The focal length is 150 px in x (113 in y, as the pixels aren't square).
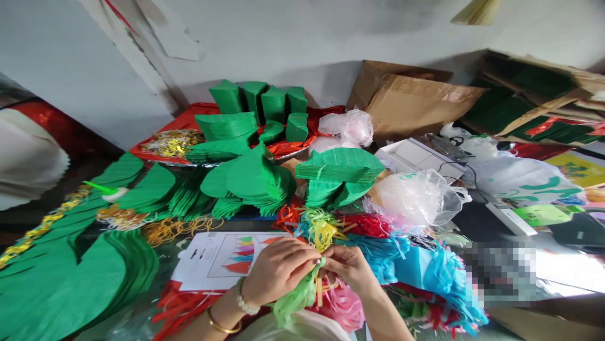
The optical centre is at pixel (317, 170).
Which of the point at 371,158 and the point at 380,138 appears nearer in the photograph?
the point at 371,158

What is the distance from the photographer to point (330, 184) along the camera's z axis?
0.46m

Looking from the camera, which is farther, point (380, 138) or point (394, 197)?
point (380, 138)

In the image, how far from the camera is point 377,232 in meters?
0.46

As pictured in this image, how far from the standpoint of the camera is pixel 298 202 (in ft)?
1.95

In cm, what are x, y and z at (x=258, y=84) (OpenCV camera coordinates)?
(-33.7, -65.1, 84.3)

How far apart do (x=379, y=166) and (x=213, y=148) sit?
64.6cm

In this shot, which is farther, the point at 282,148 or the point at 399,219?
the point at 282,148

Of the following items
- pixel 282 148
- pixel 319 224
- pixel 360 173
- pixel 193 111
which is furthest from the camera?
pixel 193 111

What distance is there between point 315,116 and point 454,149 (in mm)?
935

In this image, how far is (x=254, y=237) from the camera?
47.7cm

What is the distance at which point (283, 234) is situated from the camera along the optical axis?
1.660 ft

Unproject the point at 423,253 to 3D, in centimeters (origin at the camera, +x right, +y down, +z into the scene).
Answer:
(31.2, 31.9, 43.7)

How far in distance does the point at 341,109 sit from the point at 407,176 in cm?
80.3

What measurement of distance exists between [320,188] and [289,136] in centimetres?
51.3

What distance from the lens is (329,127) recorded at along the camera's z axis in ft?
2.33

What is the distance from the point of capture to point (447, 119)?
2.767ft

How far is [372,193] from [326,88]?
875 mm

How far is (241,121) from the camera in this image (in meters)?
0.64

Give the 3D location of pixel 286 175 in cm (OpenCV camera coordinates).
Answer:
(-11.4, 2.0, 54.5)

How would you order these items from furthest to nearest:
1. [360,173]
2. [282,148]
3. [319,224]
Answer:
[282,148], [319,224], [360,173]

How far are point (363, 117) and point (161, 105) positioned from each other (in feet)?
3.71

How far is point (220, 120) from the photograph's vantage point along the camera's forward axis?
0.59m
